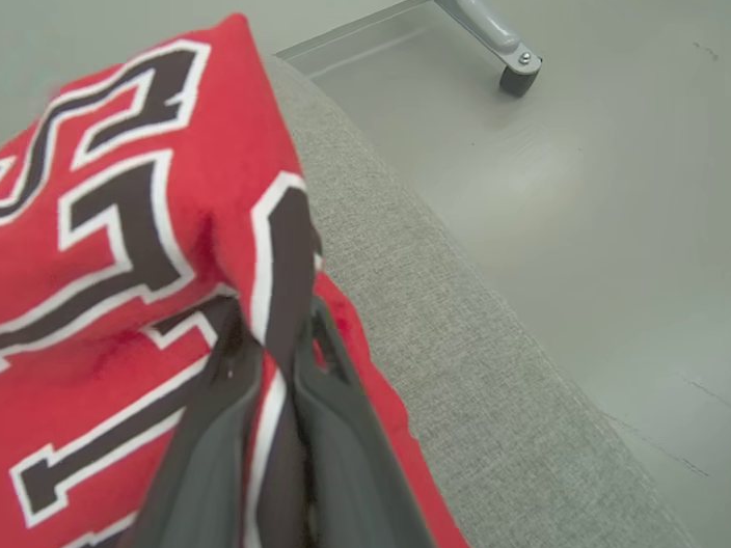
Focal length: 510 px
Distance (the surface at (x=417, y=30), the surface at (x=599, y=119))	30.7cm
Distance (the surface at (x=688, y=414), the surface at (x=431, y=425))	48.3cm
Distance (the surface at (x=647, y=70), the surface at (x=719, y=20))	17.0cm
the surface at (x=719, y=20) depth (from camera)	88.7cm
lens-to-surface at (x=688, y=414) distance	58.4cm
